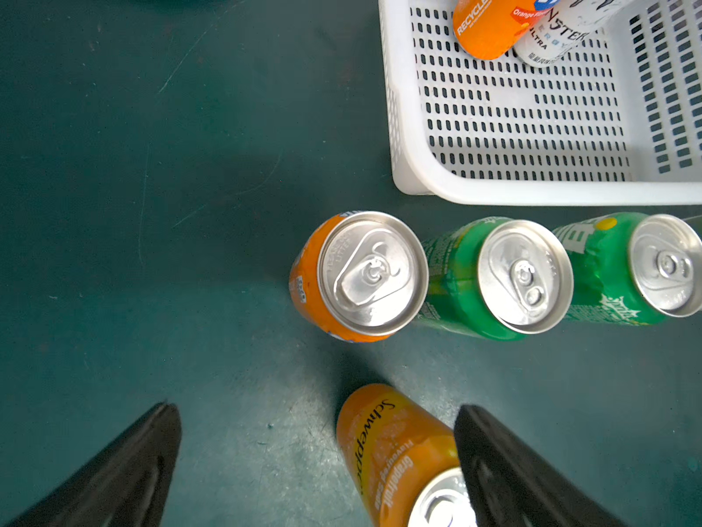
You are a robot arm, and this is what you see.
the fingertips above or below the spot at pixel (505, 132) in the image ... below
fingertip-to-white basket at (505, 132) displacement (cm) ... right: 18.3; up: 5.8; forward: 24.5
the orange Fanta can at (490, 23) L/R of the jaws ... right
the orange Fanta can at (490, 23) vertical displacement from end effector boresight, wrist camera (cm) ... up: 14.2
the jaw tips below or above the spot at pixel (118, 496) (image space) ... above
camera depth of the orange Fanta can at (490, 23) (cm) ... 25.7
